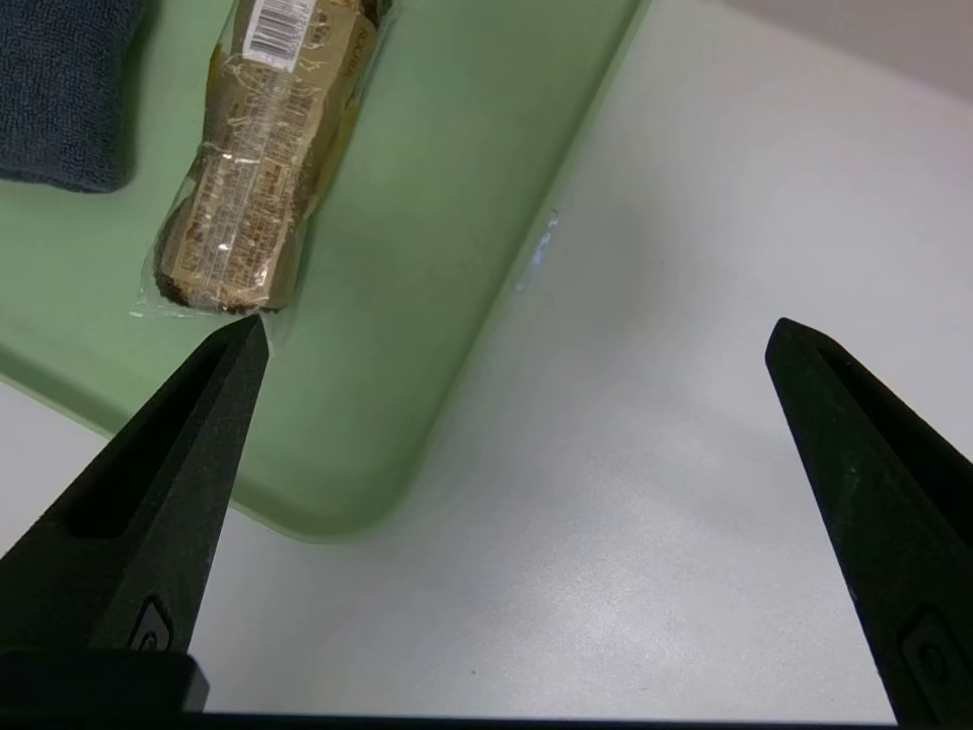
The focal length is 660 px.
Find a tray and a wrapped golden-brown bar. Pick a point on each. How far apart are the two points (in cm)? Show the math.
Tray: at (431, 253), depth ≈ 23.1 cm
Wrapped golden-brown bar: at (254, 172), depth ≈ 20.5 cm
Difference in the image plane ≈ 5.8 cm
Depth difference = 23.1 − 20.5 = 2.6 cm
Straight-line distance = √(difference in the image plane² + depth difference²) = √(5.8² + 2.6²) = 6.4 cm
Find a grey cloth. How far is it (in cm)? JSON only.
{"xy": [17, 91], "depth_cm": 19.9}
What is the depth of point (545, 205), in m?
0.227
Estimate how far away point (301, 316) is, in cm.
23.6
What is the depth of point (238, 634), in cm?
24.0
